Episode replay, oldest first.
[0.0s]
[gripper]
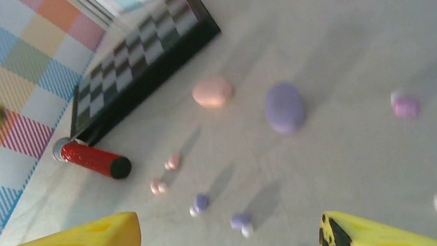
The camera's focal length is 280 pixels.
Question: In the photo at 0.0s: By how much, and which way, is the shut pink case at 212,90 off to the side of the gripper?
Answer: 1.9 centimetres to the left

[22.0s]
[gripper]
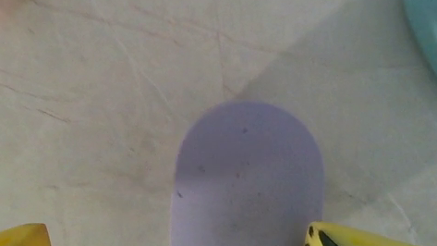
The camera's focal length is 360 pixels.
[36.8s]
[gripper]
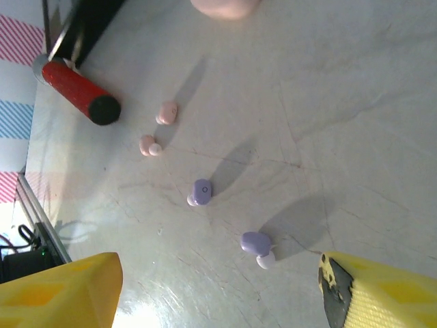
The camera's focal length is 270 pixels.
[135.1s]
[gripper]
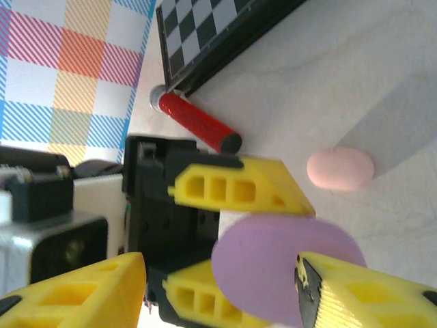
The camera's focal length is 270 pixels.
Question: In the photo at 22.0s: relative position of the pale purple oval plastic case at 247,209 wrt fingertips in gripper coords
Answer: 1.8 centimetres to the right / 0.6 centimetres up / 0.6 centimetres forward

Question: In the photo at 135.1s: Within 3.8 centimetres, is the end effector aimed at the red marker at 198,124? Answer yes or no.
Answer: no

